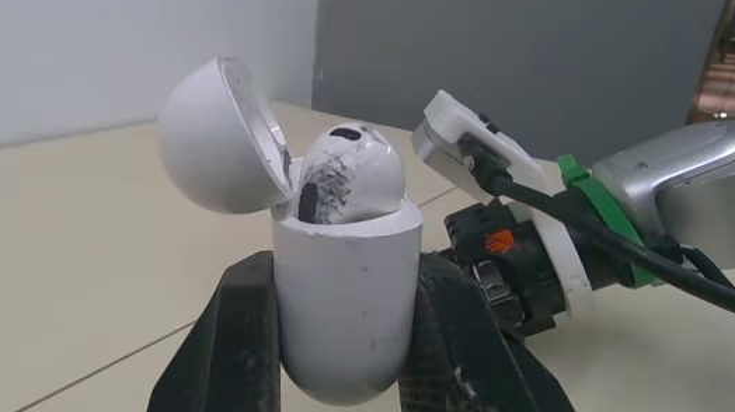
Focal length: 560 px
Operator: I'm curious how wide the lid is.
A. 17 mm
B. 47 mm
C. 28 mm
Robot: A. 17 mm
Operator: Give the depth of the open-lidded white plastic earbud case relative to the camera.
A. 99 mm
B. 69 mm
C. 49 mm
D. 140 mm
Robot: B. 69 mm
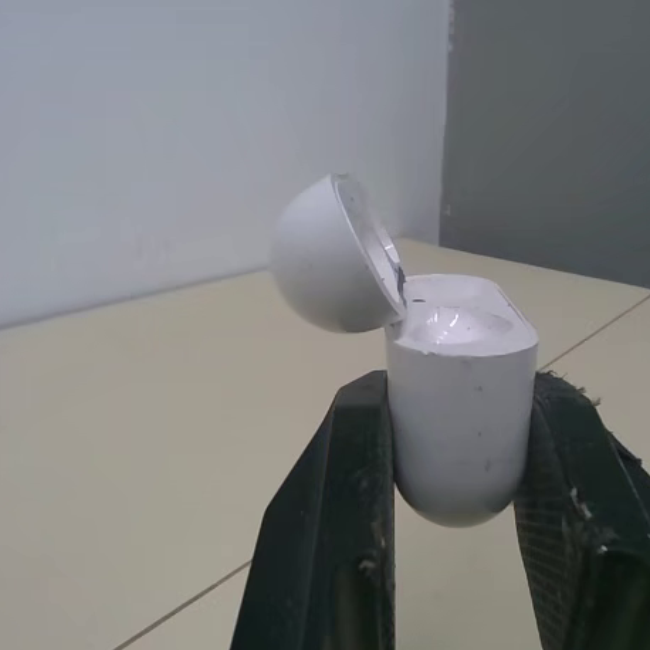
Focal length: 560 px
Operator: Give the depth of the open-lidded white plastic earbud case relative to the camera.
A. 70 mm
B. 40 mm
C. 123 mm
D. 217 mm
Robot: A. 70 mm
